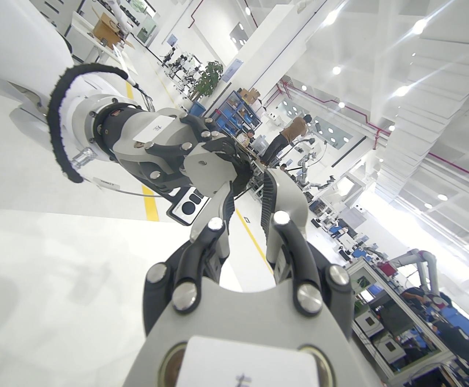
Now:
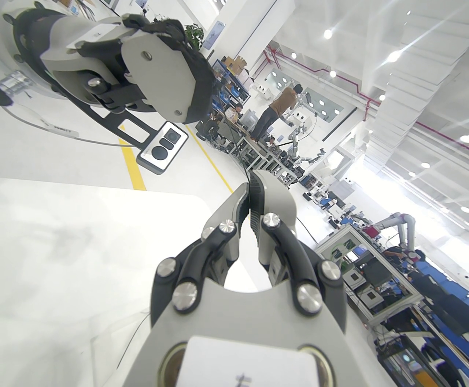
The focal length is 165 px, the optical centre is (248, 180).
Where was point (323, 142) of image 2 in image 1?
[332, 168]
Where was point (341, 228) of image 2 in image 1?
[354, 262]
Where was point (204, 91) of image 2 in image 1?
[244, 181]
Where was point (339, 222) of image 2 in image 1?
[351, 253]
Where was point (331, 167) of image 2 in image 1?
[340, 193]
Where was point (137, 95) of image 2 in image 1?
[186, 181]
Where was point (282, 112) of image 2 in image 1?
[292, 139]
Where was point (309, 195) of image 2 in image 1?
[318, 221]
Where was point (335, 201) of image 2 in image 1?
[345, 229]
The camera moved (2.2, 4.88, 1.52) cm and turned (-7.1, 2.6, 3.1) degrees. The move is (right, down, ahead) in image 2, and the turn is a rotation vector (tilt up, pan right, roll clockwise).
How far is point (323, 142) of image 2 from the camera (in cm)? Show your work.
Same point in image 1: (332, 168)
Lens distortion: small
Corrected for the turn = (332, 168) rotated by (7.1, -2.6, -3.1) degrees = (323, 143)
Parallax in y = 143 - 142 = 1 px, too small to triangulate
Depth ≈ 610.2 cm
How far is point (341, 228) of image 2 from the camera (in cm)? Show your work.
Same point in image 1: (354, 262)
Lens distortion: small
Corrected for the turn = (354, 262) rotated by (7.1, -2.6, -3.1) degrees = (342, 231)
Parallax in y = 231 - 228 = 3 px, too small to triangulate
Depth ≈ 291.7 cm
